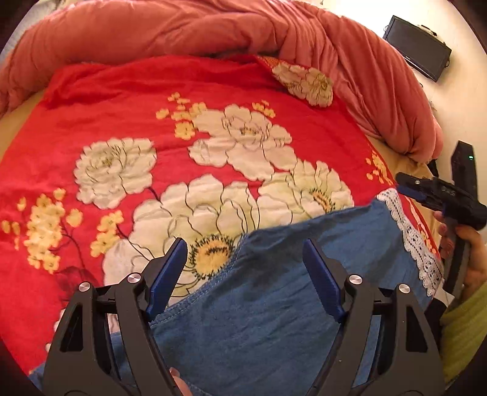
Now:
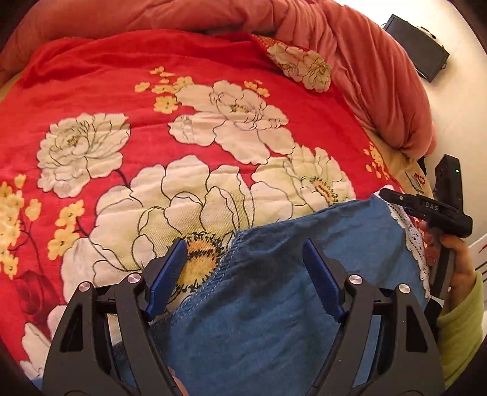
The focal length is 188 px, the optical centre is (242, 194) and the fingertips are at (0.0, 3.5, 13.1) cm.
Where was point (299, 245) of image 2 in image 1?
[297, 245]
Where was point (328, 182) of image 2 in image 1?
[326, 193]
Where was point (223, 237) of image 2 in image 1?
[234, 238]
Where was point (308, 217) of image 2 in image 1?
[305, 222]
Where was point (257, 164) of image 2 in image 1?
[263, 180]
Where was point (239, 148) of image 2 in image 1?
[247, 167]
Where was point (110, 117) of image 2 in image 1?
[138, 142]
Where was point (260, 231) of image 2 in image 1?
[261, 233]
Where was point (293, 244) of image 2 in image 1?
[289, 243]
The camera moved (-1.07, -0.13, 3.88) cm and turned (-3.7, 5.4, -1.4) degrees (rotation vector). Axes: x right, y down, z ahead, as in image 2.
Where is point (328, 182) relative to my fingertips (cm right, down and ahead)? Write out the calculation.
Same point in image 1: (326, 193)
Lens distortion: small
Without the rotation = (326, 193) rotated by (3.7, -5.4, 1.4) degrees = (306, 183)
Shift in x = 306 − 328 = -22 px
Pixels from centre = 306 − 242 = 64 px
Depth = (focal length × move right − pixels from centre × move ahead) / shift = (188 × (-1.07) − 64 × 3.88) / (-22) = (-201.16 − 248.32) / (-22) = -449.48 / (-22) = 20.4 cm
Right of the camera ≈ 10.0 cm
Down from the camera ≈ -1.3 cm
From the fingertips = (right, down, depth) − fingertips = (10.0, -1.3, 20.4) − (0.0, 3.5, 13.1) = (10.0, -4.8, 7.3) cm
Between the fingers? no
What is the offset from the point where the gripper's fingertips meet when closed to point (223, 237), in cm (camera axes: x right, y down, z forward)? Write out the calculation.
Same point in image 1: (234, 238)
Lens distortion: too large to triangulate
Depth ≈ 13.1 cm
Right of the camera = (x − centre x) × depth / focal length = (223 − 242) × 13.1 / 188 = -1.3 cm
Down from the camera = (y − centre y) × depth / focal length = (237 − 194) × 13.1 / 188 = 3.0 cm
From the fingertips = (right, down, depth) − fingertips = (-1.3, 3.0, 13.1) − (0.0, 3.5, 13.1) = (-1.3, -0.5, 0.0) cm
Between the fingers? yes
